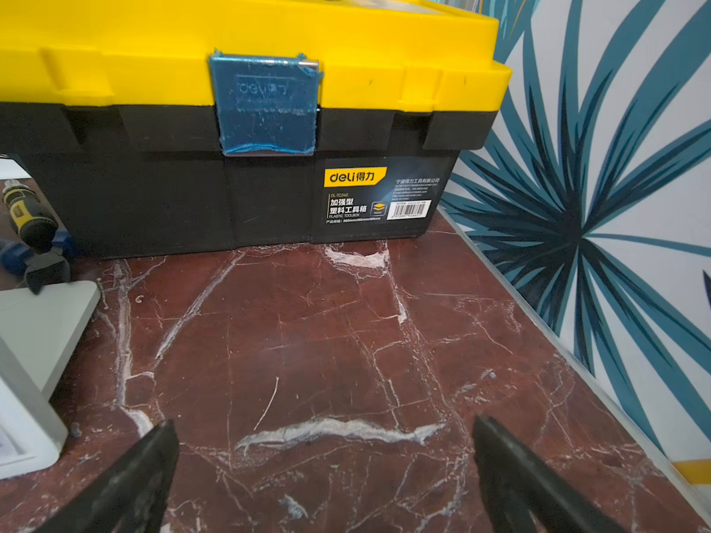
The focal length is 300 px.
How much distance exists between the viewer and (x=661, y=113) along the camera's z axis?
0.239 meters

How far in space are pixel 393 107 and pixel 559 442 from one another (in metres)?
0.237

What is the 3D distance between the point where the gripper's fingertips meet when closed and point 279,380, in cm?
12.2

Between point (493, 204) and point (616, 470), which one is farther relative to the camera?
point (493, 204)

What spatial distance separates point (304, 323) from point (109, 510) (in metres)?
0.181

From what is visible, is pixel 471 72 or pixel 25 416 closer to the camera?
pixel 25 416

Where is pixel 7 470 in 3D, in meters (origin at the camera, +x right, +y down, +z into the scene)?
(-0.179, 0.098, 0.138)

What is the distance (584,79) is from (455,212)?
7.95 inches

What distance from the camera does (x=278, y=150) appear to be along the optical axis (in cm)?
20.8

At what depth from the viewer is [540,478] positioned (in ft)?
0.244

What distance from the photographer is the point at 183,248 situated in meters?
0.258

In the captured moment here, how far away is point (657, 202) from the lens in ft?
0.816

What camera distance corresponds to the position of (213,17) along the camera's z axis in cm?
16.4

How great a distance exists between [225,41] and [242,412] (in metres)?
0.213

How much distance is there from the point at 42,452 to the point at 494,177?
17.77 inches

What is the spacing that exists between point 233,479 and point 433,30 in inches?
11.32

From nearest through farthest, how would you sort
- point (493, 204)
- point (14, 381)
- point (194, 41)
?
point (14, 381)
point (194, 41)
point (493, 204)

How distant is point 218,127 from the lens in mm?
190

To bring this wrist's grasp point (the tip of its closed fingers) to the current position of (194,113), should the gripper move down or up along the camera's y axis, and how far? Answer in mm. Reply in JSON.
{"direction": "up", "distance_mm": 139}

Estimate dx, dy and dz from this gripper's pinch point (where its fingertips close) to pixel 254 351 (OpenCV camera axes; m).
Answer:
(-0.066, 0.009, 0.121)

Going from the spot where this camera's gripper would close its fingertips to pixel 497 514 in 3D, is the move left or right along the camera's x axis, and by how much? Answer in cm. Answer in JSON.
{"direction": "right", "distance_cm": 4.9}

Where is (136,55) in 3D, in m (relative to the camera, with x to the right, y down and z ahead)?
(-0.121, -0.109, 0.152)

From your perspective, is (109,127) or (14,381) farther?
(109,127)

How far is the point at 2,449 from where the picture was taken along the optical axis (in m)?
0.131

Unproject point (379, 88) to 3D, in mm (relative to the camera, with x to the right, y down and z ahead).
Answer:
(15, -112, 203)

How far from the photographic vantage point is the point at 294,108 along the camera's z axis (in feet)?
0.634

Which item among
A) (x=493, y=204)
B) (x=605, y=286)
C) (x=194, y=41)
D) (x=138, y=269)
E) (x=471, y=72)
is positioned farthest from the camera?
(x=493, y=204)
